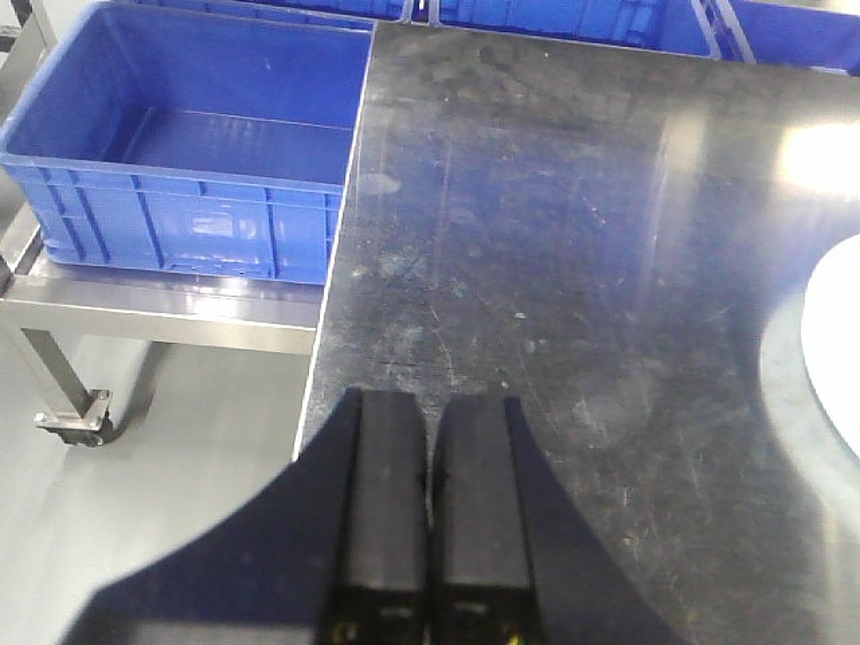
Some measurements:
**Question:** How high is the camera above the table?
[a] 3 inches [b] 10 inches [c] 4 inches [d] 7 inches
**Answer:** [b]

